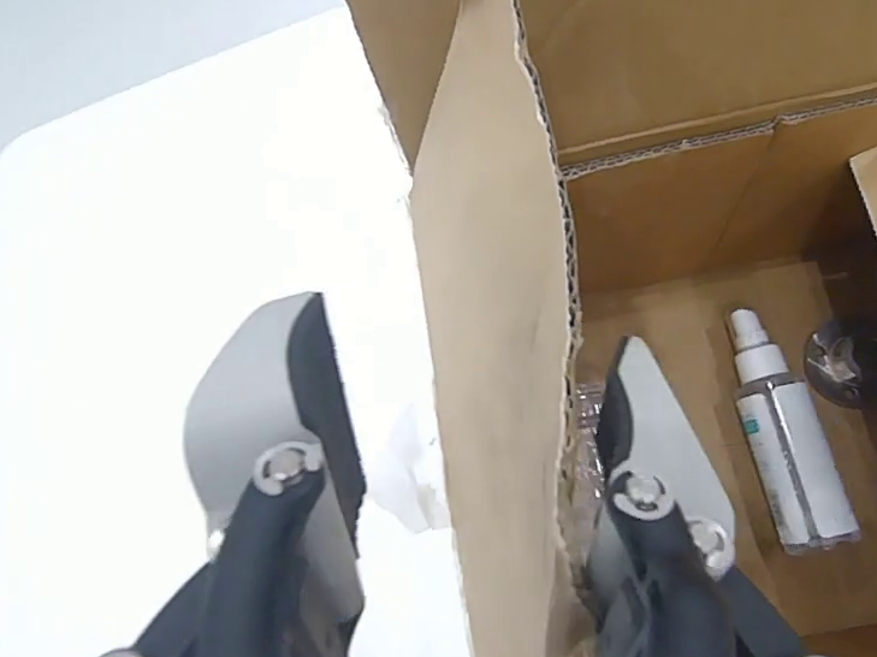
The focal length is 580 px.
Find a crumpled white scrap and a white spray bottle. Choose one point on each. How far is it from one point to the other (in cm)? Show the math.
Crumpled white scrap: pixel (412, 474), depth ≈ 36.4 cm
White spray bottle: pixel (792, 444), depth ≈ 30.5 cm
Offset across the image ≈ 21.1 cm
Depth offset = 36.4 - 30.5 = 5.9 cm
Distance = sqrt(offset across the image^2 + depth offset^2) = sqrt(21.1^2 + 5.9^2) = 21.9 cm
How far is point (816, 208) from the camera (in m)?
0.29
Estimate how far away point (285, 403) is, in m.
0.10
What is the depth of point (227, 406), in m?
0.10
